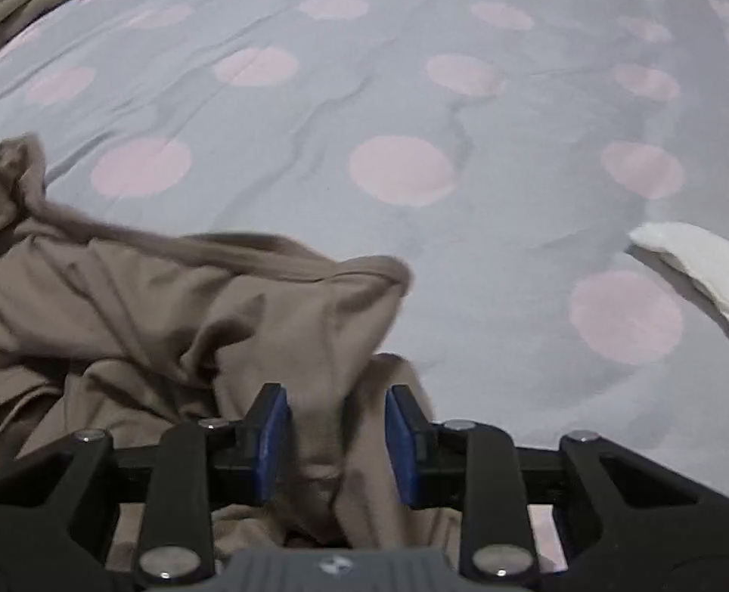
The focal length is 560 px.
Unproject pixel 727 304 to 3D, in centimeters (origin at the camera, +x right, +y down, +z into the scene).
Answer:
(22.0, 0.8, 29.1)

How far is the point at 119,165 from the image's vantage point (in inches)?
14.78

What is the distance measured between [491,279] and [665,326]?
0.109 m

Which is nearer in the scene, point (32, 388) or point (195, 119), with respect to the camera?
point (32, 388)

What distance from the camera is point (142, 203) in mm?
352

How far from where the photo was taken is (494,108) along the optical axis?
1.416ft

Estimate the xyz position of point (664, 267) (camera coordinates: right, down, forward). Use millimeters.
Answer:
(193, -16, 327)

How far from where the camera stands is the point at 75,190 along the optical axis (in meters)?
0.359

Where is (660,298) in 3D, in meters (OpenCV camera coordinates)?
(0.180, 0.004, 0.311)

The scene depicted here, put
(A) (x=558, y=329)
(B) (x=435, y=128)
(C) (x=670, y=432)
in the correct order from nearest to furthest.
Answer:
(C) (x=670, y=432) → (A) (x=558, y=329) → (B) (x=435, y=128)

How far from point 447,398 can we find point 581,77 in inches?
14.27

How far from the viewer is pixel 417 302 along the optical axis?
30.9cm

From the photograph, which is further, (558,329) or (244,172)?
(244,172)

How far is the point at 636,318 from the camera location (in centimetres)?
30.3

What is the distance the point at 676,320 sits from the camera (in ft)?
0.987

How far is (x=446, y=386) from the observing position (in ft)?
0.909

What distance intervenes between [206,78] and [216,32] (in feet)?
0.313

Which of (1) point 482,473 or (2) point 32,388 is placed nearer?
(1) point 482,473

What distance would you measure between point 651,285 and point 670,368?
0.059 m

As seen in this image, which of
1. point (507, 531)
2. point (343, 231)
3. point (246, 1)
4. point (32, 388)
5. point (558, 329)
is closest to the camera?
point (507, 531)

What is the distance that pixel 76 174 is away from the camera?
36.9cm

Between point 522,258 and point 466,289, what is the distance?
4.5 cm

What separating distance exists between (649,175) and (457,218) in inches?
6.76
